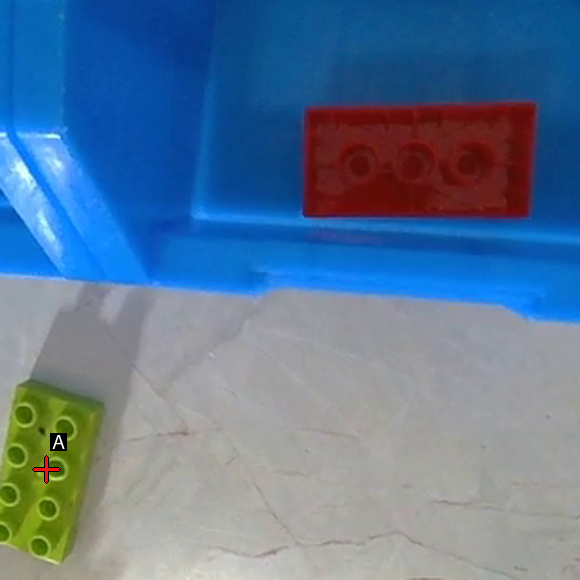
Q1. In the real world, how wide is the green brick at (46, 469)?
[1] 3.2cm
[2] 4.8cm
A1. 1

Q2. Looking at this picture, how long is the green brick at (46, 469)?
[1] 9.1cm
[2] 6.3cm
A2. 2

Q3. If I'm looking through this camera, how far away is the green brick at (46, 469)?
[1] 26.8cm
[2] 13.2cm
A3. 1

